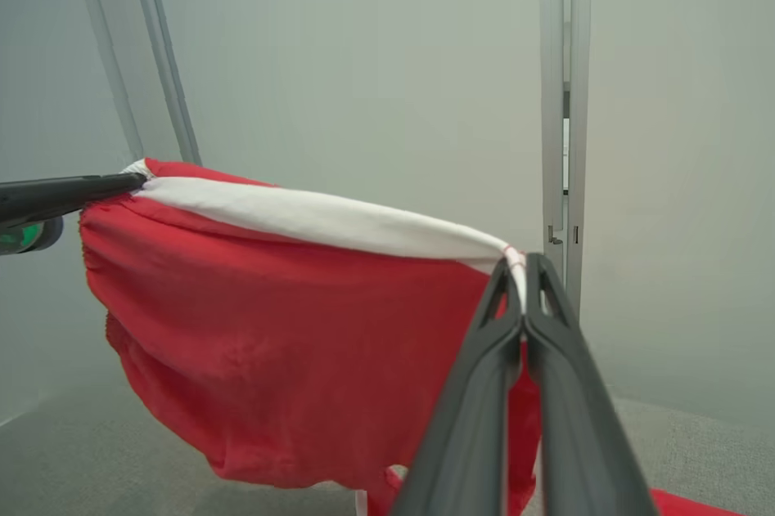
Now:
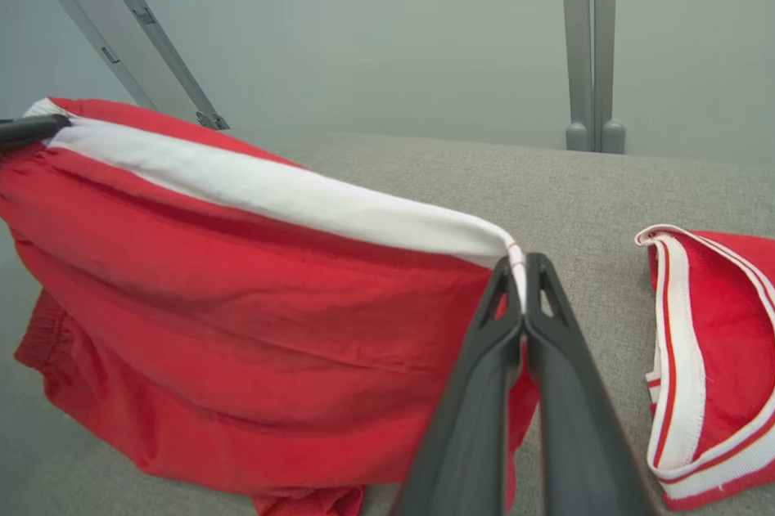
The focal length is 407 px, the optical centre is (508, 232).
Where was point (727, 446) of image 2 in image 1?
out of view
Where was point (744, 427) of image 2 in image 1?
out of view
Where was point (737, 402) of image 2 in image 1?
out of view
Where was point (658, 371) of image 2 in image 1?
out of view
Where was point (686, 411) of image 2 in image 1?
out of view
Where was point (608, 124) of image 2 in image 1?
hidden
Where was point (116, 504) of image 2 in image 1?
out of view
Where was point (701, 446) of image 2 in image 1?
out of view
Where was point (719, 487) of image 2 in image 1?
out of view
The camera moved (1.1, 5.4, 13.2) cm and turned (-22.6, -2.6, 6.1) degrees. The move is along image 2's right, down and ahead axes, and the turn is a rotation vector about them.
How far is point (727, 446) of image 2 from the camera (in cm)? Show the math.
Same point in image 1: out of view, so can't triangulate
Depth ≈ 16.9 cm
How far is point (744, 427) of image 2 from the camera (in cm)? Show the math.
Same point in image 1: out of view, so can't triangulate
Depth ≈ 17.1 cm
